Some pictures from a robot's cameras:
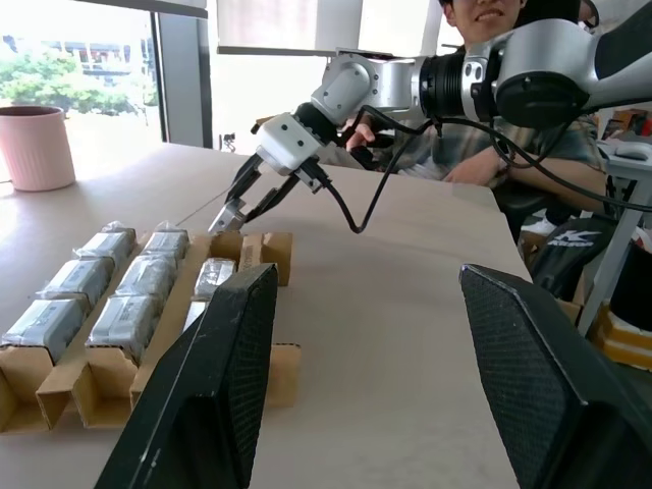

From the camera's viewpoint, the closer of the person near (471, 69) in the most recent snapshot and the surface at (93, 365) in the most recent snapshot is the surface at (93, 365) in the most recent snapshot.
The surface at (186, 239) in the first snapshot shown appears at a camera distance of 33.7 centimetres.
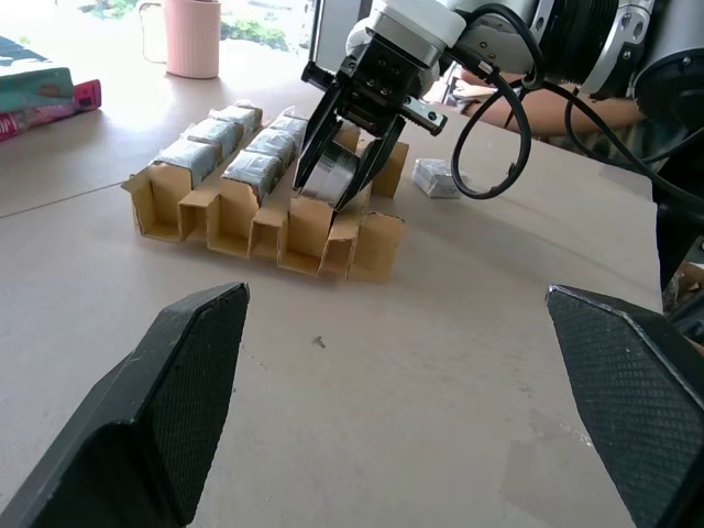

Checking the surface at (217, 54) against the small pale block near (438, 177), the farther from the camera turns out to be the surface at (217, 54).
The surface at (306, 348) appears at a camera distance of 22.7 centimetres.
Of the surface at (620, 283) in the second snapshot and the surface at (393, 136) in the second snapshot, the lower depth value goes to the surface at (393, 136) in the second snapshot.
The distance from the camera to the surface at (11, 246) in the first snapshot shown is 37.4 centimetres.
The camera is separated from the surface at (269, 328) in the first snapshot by 9.0 centimetres.
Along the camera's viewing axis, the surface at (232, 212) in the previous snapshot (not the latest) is 38.8 centimetres out.
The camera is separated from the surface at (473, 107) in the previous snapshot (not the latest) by 34.9 centimetres.
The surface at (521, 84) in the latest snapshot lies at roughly 31.8 centimetres from the camera.
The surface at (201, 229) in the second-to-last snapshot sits 43.9 centimetres from the camera.
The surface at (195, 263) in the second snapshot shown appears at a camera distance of 26.6 centimetres.
